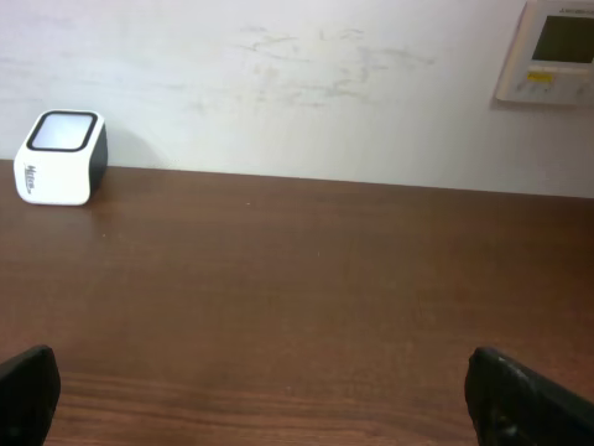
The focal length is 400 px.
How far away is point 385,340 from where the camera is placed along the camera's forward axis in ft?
1.155

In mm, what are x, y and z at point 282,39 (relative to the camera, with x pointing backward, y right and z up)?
(-535, -20, 246)

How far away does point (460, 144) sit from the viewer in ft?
2.052

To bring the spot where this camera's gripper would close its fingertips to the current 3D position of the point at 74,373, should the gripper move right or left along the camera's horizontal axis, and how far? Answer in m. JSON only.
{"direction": "left", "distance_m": 0.152}

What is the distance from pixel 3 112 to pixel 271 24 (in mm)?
414

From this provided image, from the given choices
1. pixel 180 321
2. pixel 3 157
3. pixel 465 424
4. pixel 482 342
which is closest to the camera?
pixel 465 424

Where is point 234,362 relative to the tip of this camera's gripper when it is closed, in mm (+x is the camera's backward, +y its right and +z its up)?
(-212, -39, -73)

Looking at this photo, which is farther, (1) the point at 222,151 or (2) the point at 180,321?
(1) the point at 222,151

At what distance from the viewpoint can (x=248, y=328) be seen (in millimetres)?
341

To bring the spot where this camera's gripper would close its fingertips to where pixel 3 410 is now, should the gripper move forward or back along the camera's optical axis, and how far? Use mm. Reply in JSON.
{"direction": "back", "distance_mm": 24}

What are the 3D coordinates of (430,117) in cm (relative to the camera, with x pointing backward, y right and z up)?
(-60.0, 19.0, 15.3)

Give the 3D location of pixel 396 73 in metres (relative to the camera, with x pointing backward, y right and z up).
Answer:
(-0.565, 0.135, 0.205)

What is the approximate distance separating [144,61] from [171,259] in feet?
0.984

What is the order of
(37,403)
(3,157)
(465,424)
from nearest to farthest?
(37,403)
(465,424)
(3,157)

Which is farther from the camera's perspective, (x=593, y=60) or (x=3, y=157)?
(x=3, y=157)

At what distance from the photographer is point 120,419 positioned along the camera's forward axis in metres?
0.252

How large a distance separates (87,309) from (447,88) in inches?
20.92

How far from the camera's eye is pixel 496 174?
0.654 metres

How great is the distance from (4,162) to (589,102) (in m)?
0.849

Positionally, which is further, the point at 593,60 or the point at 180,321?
the point at 593,60

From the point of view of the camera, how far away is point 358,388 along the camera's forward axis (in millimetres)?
304

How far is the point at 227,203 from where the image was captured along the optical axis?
53.9 centimetres

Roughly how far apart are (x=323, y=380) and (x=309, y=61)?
420mm

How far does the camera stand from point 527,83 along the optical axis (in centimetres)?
55.6

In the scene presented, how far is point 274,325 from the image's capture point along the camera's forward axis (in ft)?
1.142

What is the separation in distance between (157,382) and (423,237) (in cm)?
36.3

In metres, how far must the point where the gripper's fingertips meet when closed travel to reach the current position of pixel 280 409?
0.206
